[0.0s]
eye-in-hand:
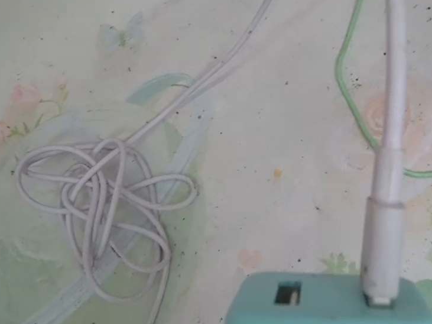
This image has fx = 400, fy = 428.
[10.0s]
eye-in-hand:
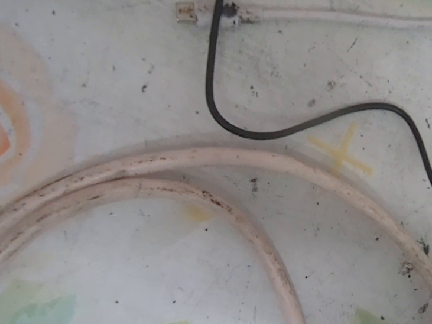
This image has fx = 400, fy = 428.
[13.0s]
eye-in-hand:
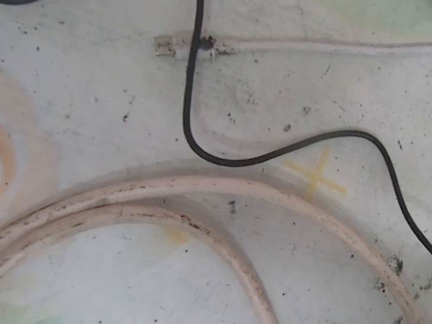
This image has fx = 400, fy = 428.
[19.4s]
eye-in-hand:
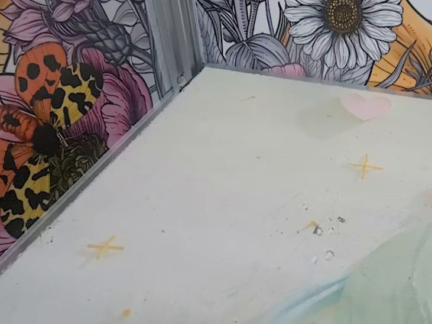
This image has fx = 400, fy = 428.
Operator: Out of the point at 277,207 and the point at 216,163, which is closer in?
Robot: The point at 277,207.
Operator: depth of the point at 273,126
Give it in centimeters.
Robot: ~37.0 cm.
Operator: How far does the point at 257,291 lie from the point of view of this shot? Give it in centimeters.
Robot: ~24.0 cm.
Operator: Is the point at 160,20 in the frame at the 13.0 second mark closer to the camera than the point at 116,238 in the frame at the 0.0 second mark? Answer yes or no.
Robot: Yes.
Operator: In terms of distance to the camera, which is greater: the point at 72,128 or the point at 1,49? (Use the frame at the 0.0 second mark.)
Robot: The point at 1,49.
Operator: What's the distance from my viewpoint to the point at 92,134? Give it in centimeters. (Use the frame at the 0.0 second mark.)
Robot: ~35.9 cm.
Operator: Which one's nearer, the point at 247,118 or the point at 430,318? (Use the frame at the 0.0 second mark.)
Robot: The point at 430,318.
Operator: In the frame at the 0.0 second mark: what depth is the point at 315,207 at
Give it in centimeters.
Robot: ~27.0 cm.
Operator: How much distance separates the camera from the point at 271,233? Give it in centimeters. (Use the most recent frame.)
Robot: ~27.4 cm.
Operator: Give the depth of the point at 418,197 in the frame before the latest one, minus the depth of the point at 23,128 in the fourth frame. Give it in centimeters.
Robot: -18.1 cm.
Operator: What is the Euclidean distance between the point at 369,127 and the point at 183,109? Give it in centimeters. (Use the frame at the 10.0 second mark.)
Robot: ~8.0 cm.
